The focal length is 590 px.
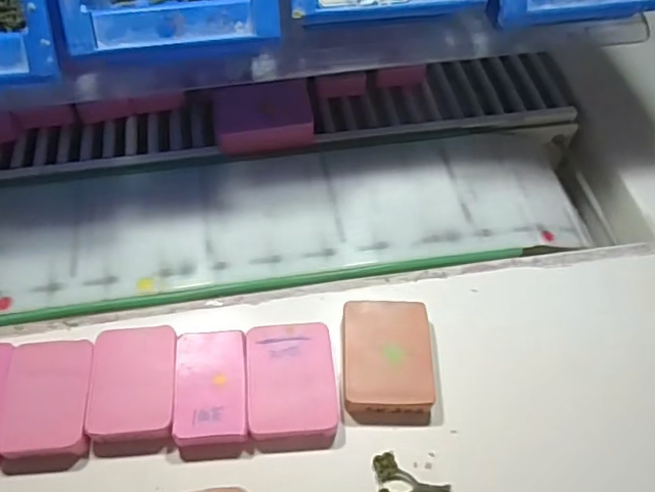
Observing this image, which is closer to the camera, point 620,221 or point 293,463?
point 293,463

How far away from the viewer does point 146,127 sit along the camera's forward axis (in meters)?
0.497

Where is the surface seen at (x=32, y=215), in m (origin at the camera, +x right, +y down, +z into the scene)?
(-0.223, -0.023, 0.434)

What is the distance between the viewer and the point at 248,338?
0.371m

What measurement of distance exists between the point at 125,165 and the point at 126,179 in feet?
0.069

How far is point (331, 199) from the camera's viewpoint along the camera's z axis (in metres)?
0.445

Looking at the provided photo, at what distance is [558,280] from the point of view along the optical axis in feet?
1.405

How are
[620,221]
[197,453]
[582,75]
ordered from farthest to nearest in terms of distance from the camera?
[582,75]
[620,221]
[197,453]

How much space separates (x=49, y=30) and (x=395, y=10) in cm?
20.5

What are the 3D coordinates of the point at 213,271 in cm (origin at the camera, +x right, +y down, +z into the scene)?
(-8.0, 1.8, 40.8)

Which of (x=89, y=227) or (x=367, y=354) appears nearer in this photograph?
(x=367, y=354)

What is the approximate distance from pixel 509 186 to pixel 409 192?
0.262ft

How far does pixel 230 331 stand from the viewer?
374mm

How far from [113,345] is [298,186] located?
0.589ft

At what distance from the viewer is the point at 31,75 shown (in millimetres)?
325

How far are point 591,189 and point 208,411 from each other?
1.160 feet

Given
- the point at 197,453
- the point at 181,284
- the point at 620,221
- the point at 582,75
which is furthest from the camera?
the point at 582,75

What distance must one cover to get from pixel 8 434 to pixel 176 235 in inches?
6.56

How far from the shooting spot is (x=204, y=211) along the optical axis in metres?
0.438

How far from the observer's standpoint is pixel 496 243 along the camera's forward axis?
432 millimetres

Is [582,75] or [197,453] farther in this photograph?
[582,75]

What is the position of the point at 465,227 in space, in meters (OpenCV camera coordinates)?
(0.100, -0.013, 0.435)

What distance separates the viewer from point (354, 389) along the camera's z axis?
0.358m
